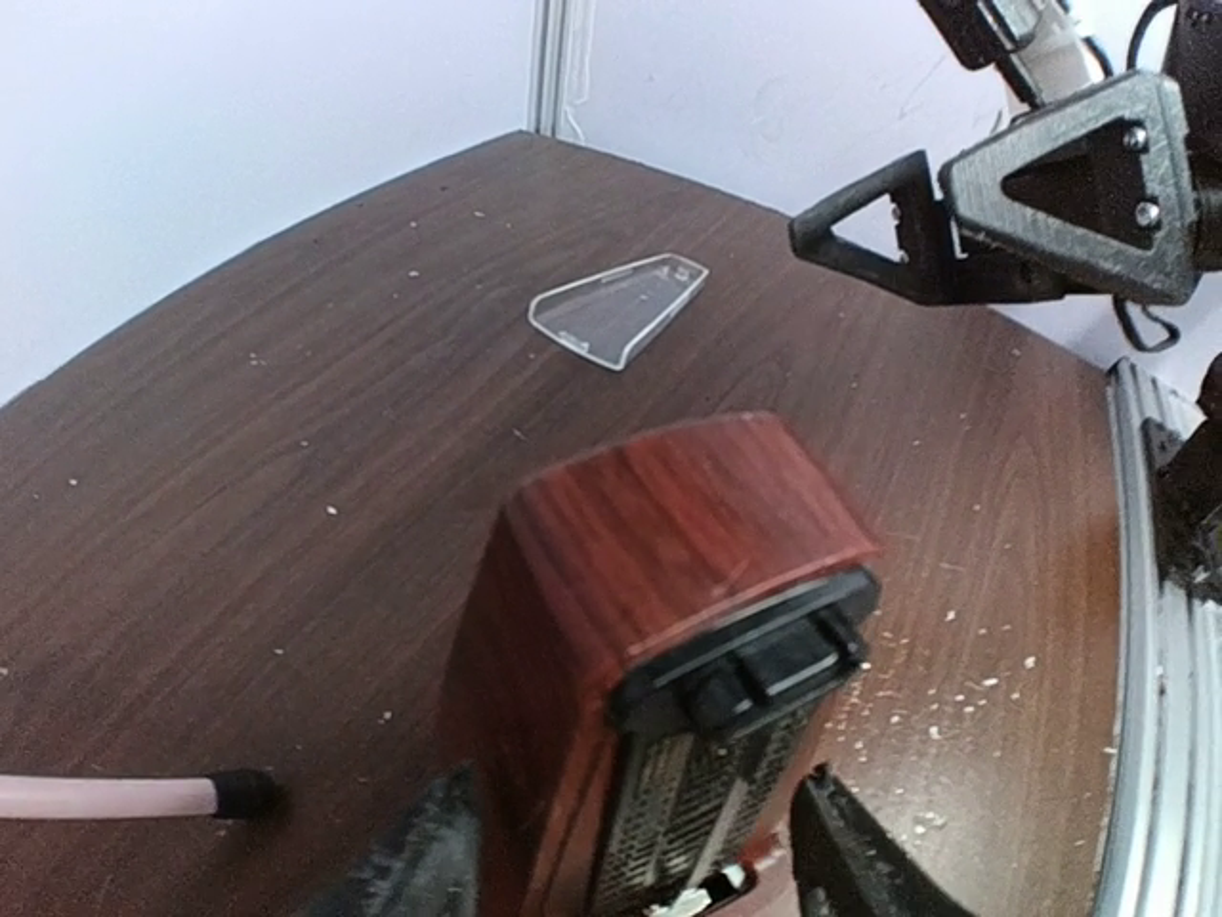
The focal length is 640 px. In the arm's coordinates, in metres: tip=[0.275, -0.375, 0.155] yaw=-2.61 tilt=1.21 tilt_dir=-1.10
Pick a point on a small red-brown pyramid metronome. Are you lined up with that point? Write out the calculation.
Small red-brown pyramid metronome: pixel (673, 593)
Where the gripper would land if lowered vertically: (634, 806)
Gap right in the image: about -0.003 m
Gap up in the image: about 0.005 m
Image right, in the arm's axes = (cos(yaw), sin(yaw)) = (cos(-2.61), sin(-2.61)) = (-0.862, -0.507)
Image up, in the arm's axes = (-sin(yaw), cos(yaw)) = (0.507, -0.862)
Move = gap right * image right + gap up * image up = -0.003 * (-0.862, -0.507) + 0.005 * (0.507, -0.862) = (0.005, -0.003) m
Goal = tip + move = (0.275, -0.375) + (0.005, -0.003) = (0.280, -0.378) m
Length of the move = sqrt(0.005^2 + (-0.003)^2) = 0.006 m
Lined up (within 0.02 m)? 0.006 < 0.02, so yes
